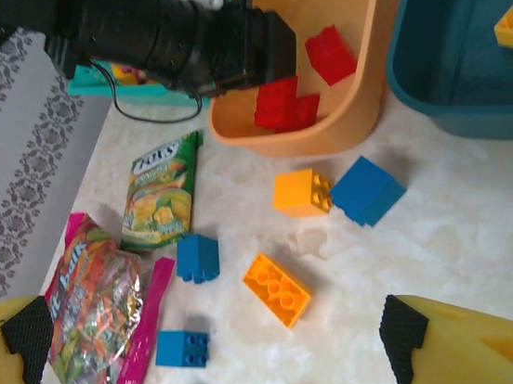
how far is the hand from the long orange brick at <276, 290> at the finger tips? I'd put it at 9.0 in.
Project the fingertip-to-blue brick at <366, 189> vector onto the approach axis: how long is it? Roughly 6.6 in.
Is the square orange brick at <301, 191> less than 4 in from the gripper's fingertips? no
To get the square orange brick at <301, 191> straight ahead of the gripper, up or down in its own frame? You'd move down.
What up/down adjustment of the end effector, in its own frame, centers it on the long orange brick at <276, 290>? It's 5.8 in down in the gripper's frame.
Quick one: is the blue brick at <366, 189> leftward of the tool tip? no
